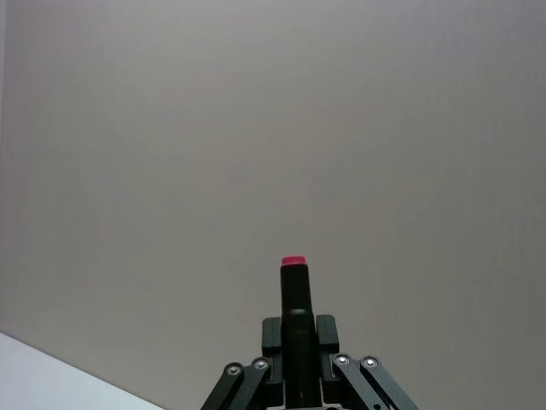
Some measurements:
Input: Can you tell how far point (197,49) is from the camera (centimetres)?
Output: 49.0cm
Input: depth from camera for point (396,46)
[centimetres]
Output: 37.2cm
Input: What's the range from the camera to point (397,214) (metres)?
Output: 0.370m
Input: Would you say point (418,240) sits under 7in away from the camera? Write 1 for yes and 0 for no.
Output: 0
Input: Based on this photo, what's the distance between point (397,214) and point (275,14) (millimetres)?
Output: 256mm
